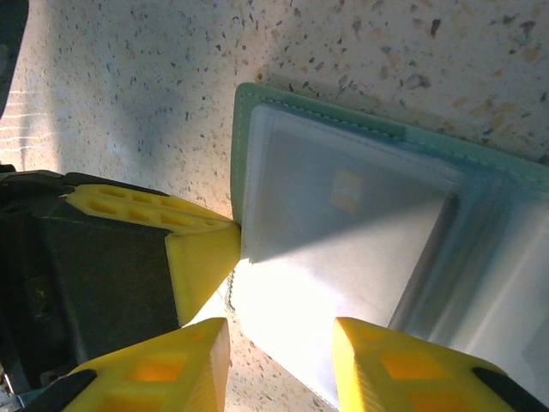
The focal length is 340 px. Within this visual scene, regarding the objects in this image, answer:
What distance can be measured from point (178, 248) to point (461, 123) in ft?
0.280

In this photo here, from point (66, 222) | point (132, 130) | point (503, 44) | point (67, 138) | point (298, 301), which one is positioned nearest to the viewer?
point (503, 44)

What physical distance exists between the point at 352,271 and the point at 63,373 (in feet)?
0.333

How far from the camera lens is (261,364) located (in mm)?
164

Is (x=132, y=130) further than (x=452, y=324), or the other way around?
(x=132, y=130)

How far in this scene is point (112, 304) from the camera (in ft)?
0.341

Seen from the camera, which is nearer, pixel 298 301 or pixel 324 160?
pixel 324 160

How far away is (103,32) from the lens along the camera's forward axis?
0.176 meters

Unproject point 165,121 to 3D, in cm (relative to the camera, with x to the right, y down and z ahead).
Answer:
(-5.3, -4.2, 16.1)

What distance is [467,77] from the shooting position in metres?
0.075

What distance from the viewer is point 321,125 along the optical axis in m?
0.095

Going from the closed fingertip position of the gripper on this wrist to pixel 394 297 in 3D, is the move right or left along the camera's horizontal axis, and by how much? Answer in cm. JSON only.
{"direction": "right", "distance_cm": 3.1}

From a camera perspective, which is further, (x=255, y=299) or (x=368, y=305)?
(x=255, y=299)

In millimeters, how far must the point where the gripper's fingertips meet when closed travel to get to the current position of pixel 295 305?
29

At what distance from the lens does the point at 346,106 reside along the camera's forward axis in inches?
3.79

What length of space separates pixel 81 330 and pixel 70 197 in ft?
0.141

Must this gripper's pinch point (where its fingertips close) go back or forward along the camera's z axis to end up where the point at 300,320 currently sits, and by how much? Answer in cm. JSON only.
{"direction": "forward", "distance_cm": 2.9}

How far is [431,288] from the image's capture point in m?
0.084

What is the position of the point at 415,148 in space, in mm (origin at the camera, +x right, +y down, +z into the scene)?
(34, -15, 82)

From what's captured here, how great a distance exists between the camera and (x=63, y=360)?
11.1 cm

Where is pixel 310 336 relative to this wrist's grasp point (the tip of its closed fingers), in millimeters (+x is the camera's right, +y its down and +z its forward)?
(11, 11, 28)

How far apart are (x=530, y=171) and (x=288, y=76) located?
0.070 meters

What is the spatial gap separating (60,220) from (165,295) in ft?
0.126

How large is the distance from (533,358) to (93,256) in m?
0.116

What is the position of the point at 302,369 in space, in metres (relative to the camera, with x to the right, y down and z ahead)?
(0.010, 0.063, 0.131)

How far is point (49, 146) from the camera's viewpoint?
11.45 inches

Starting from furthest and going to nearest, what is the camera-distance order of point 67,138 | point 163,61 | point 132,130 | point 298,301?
point 67,138
point 132,130
point 163,61
point 298,301
